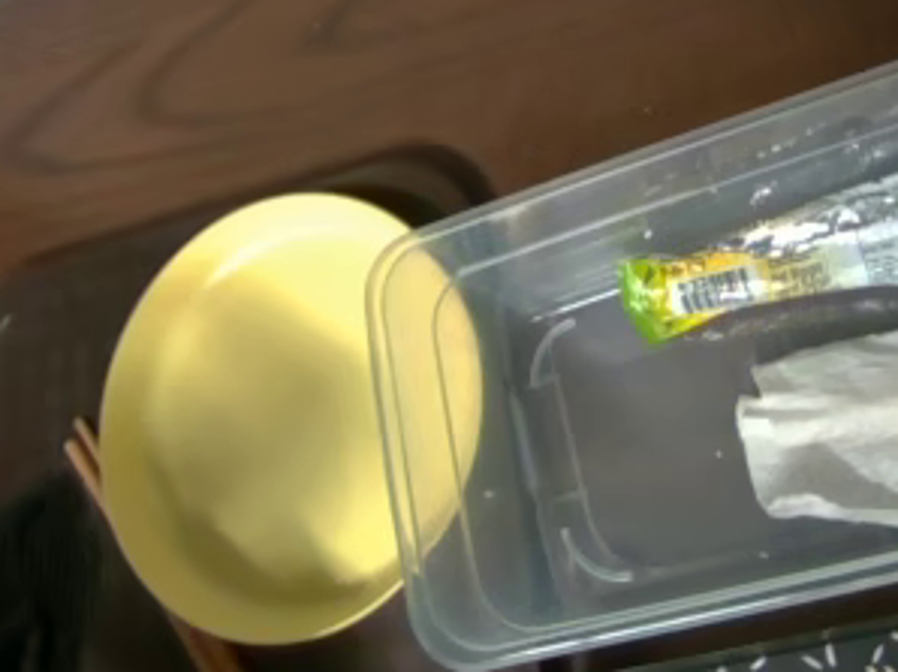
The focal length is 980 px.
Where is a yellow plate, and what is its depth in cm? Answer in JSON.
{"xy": [245, 474], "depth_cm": 42.9}
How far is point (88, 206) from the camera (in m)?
0.505
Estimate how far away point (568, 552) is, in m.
0.369
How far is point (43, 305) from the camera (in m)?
0.494
